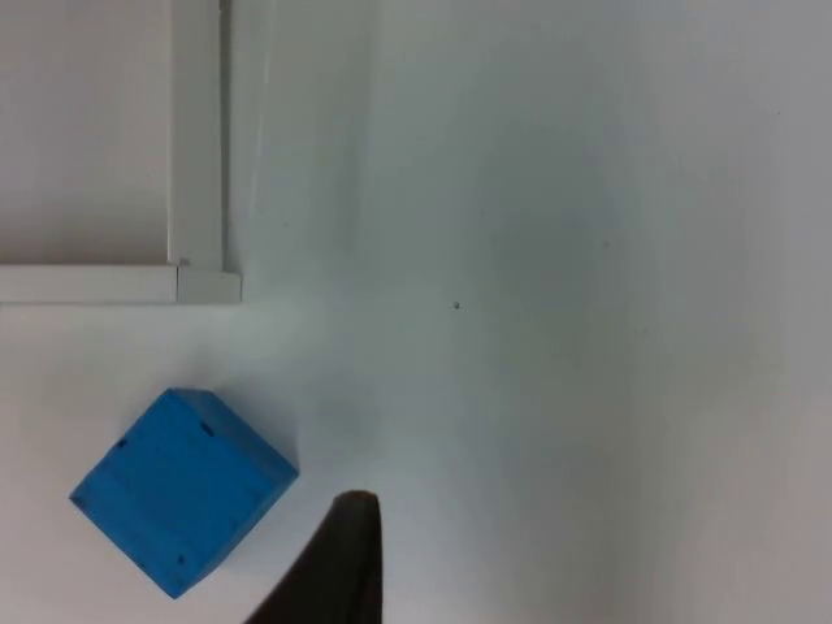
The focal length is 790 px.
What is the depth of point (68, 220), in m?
0.32
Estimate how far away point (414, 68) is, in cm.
32.5
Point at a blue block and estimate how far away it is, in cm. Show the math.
Pixel: (189, 481)
Edge pixels: (123, 551), (244, 421)
Size in the image = √((244 − 123)² + (551 − 421)²) = 178 px
Actual size ≈ 6.2 cm
Depth = focal length × actual size ÷ size in the image = 790 × 6.2 ÷ 178 = 27.5 cm
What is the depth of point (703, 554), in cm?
29.8
